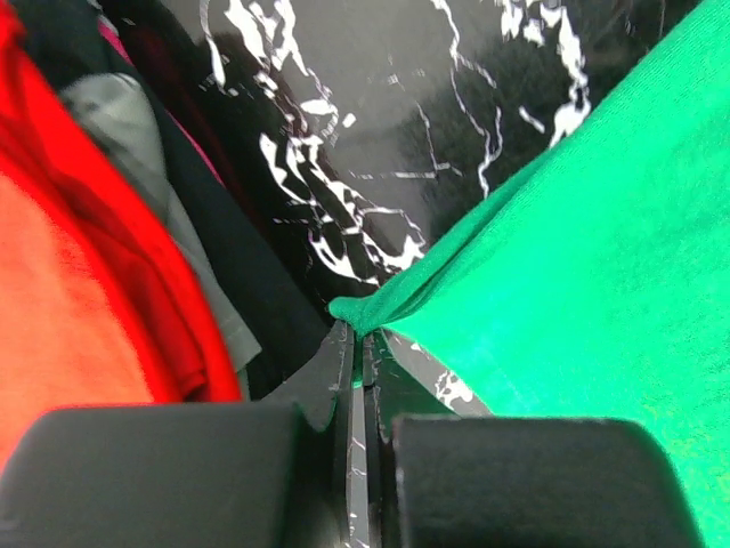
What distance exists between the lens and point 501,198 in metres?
0.156

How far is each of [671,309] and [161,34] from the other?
0.259 metres

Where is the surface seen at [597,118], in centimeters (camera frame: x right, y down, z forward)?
(7.3, -5.1, 14.0)

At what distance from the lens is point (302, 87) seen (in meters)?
0.193

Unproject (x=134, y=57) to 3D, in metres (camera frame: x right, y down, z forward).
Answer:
(-0.119, -0.112, 0.224)

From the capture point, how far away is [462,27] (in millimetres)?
160

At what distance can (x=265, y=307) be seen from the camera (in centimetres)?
20.3

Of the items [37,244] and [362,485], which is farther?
[362,485]

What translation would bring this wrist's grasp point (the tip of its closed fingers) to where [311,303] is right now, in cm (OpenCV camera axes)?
(-2.7, -0.6, 8.4)

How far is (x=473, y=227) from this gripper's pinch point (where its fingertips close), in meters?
0.056

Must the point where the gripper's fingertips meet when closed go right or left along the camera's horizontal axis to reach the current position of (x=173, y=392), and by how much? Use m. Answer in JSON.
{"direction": "left", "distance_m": 0.065}

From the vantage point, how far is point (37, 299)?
16.1cm

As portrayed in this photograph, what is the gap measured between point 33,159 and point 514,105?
17.3 centimetres

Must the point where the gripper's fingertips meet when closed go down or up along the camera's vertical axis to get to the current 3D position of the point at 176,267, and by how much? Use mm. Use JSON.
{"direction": "up", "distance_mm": 23}

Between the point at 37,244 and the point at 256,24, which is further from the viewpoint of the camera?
the point at 256,24

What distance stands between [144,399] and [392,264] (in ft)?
0.376

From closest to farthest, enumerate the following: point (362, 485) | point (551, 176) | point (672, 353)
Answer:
point (551, 176)
point (672, 353)
point (362, 485)

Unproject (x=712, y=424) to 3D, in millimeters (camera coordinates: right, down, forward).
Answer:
(137, 58, 175)

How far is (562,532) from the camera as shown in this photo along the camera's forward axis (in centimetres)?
2.9

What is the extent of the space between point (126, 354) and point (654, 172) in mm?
193

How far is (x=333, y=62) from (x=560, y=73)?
89 mm

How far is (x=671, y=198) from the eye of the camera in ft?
0.511

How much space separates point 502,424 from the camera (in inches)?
1.30

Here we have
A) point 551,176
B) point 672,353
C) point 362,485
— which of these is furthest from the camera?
point 362,485

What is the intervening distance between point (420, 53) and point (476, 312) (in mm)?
107

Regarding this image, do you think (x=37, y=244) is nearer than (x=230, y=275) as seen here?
Yes

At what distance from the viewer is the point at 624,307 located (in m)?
0.182
